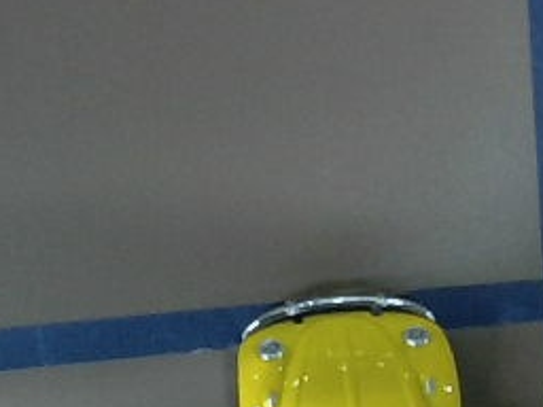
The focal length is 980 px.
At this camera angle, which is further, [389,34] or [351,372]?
[389,34]

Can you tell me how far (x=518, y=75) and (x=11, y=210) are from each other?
115 mm

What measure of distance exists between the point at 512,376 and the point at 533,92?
0.210 ft

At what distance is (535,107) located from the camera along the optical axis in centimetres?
22.0

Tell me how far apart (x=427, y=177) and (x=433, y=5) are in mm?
37

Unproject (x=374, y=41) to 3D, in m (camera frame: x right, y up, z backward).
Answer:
(0.022, 0.035, -0.216)

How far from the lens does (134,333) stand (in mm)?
217

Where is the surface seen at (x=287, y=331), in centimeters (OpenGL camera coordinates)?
(0.3, -2.6, -20.2)

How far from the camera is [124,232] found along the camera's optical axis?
0.21m

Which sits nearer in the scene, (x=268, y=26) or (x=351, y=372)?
(x=351, y=372)

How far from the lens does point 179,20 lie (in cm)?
21.3

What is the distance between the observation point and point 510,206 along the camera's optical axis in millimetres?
221

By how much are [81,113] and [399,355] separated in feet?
0.28

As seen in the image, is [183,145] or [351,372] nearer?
[351,372]

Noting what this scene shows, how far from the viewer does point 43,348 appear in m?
0.22

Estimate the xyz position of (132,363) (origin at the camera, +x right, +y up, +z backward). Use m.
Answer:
(-0.031, -0.036, -0.218)

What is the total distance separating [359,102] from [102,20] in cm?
5.8

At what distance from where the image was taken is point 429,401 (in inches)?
7.71

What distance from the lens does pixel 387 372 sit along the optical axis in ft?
0.64

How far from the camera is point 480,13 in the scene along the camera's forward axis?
21.8 cm

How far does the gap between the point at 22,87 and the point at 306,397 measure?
0.09 m
